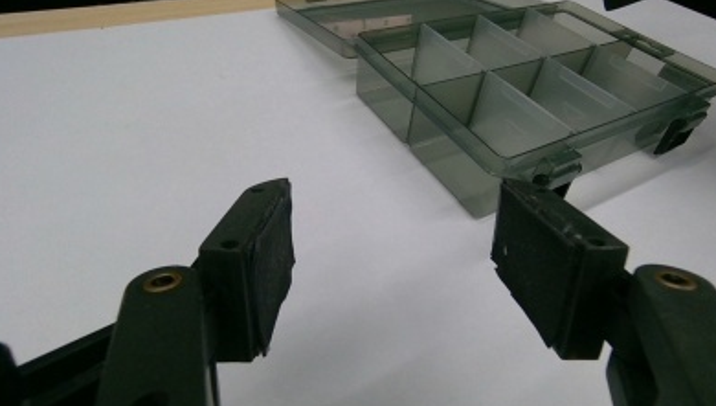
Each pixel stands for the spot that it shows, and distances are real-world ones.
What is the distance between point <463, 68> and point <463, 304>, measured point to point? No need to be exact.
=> Around 14 cm, point to point.
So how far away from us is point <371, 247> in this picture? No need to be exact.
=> It's roughly 18 cm from the lens.
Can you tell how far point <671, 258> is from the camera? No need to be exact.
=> Its depth is about 19 cm.
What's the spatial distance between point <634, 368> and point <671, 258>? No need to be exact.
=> Estimated: 17 cm.
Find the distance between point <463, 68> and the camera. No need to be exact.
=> The depth is 24 cm.
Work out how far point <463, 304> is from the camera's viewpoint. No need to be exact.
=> Point <463, 304> sits about 17 cm away.
